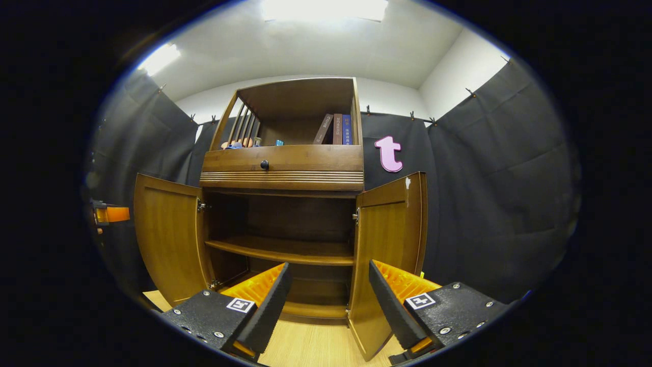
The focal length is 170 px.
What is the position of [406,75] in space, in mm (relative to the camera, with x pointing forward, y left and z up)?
(1947, -1379, 2209)

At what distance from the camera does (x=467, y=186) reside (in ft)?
2.543

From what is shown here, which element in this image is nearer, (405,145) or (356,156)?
(356,156)

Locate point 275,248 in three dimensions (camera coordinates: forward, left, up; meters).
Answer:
(0.552, 0.192, -0.262)

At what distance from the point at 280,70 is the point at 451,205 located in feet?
10.095

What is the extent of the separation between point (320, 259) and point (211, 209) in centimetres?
45.5

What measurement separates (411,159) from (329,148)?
0.873 meters

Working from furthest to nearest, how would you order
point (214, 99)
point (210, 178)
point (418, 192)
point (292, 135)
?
point (214, 99)
point (292, 135)
point (210, 178)
point (418, 192)

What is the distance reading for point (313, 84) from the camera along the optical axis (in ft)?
1.985

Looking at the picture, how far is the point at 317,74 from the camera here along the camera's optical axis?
218.1 cm

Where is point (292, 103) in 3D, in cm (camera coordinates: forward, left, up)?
(75.2, 18.4, 50.7)

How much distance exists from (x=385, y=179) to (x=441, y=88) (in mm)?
2021

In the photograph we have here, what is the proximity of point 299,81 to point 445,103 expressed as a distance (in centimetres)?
204.0

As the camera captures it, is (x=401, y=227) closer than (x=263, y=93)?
Yes

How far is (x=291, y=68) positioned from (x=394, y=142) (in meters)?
2.321

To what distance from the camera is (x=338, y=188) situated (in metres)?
0.430

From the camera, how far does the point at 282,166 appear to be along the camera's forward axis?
1.449 feet

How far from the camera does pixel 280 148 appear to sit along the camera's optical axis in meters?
0.455

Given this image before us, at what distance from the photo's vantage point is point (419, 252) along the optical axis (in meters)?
0.150

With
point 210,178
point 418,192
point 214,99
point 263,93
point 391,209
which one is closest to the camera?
point 418,192

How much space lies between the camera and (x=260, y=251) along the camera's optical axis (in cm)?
49.3

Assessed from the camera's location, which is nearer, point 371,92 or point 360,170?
point 360,170

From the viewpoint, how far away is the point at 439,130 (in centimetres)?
107.7
